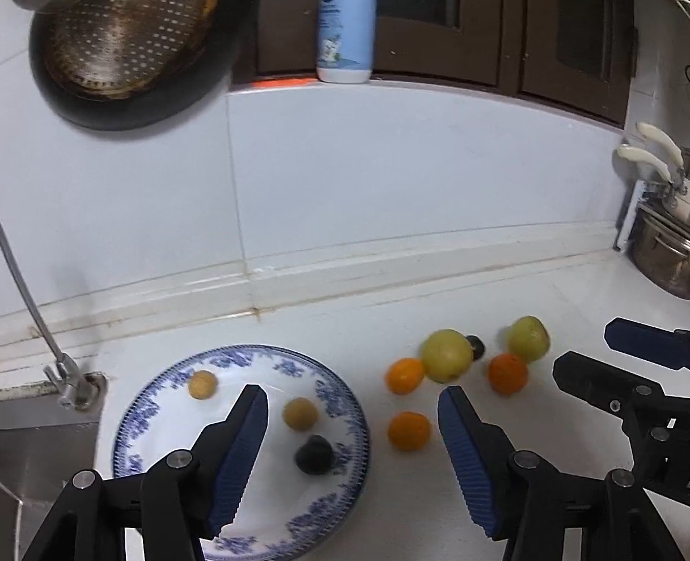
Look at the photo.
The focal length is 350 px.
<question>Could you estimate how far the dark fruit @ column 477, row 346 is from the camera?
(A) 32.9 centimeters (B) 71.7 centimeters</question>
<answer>(A)</answer>
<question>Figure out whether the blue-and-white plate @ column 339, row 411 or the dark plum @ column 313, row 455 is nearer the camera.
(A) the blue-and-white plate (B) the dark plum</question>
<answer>(B)</answer>
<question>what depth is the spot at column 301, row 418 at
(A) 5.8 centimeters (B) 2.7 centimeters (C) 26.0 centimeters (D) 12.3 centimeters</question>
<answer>(C)</answer>
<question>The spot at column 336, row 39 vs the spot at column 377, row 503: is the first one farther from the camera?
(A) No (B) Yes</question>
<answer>(B)</answer>
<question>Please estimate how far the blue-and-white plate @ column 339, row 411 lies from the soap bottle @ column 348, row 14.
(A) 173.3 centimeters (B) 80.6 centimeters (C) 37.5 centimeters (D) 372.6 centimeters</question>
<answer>(C)</answer>
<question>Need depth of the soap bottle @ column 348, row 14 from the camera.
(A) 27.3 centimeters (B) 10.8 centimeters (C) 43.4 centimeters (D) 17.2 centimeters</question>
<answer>(A)</answer>
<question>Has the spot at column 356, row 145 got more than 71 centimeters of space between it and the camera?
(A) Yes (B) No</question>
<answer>(B)</answer>
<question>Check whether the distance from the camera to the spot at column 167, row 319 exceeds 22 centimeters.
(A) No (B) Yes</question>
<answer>(B)</answer>
